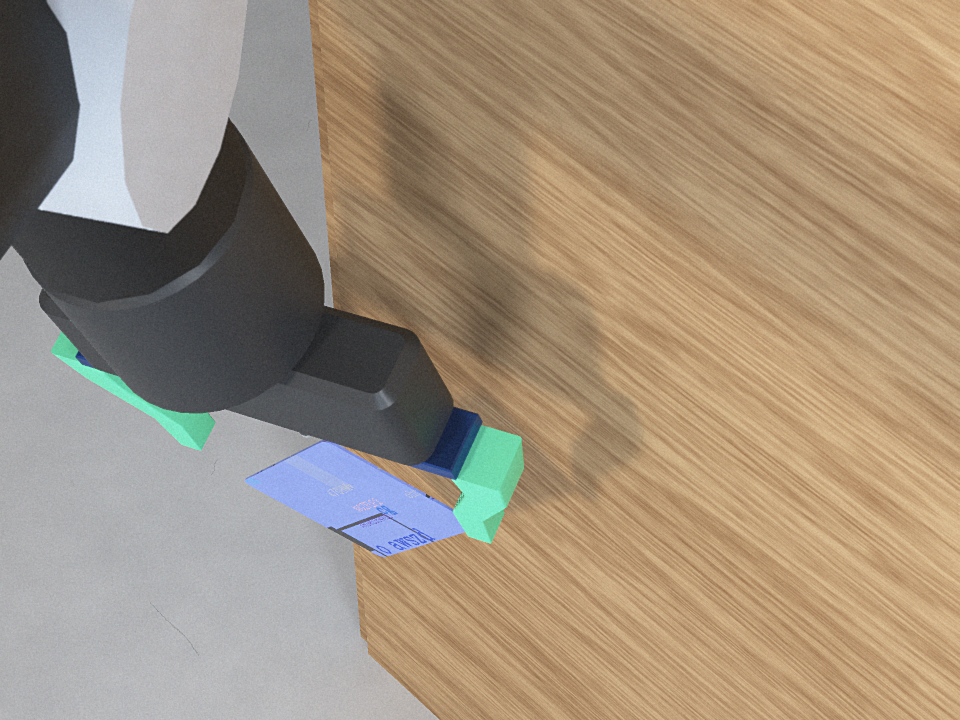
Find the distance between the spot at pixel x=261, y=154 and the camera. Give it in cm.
108.8
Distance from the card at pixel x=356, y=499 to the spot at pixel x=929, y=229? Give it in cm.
24.3
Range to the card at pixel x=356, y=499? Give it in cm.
65.7
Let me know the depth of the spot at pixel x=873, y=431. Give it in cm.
53.0
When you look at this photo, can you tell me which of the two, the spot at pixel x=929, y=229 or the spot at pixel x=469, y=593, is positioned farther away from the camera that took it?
spot at pixel x=469, y=593
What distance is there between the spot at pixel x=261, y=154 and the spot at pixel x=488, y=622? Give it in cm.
38.4
